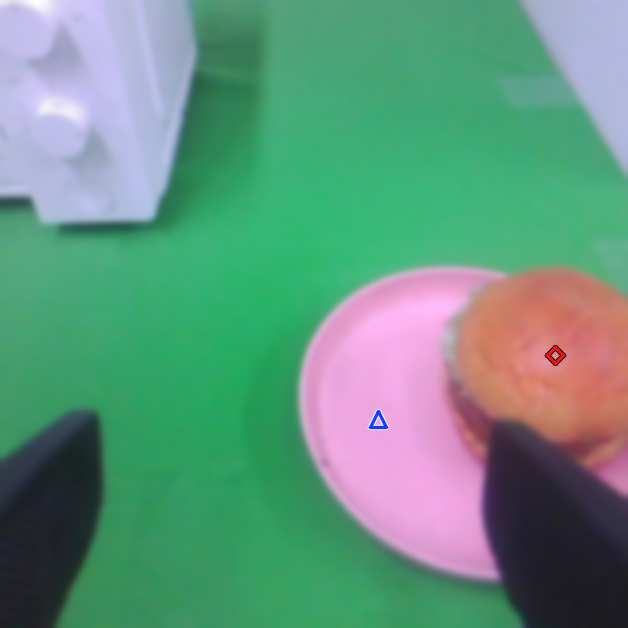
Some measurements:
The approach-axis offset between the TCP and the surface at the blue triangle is 23.9 cm.
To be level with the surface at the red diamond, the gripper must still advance 17.3 cm.
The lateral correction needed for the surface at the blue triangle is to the right.
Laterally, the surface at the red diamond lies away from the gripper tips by 12.3 cm to the right.
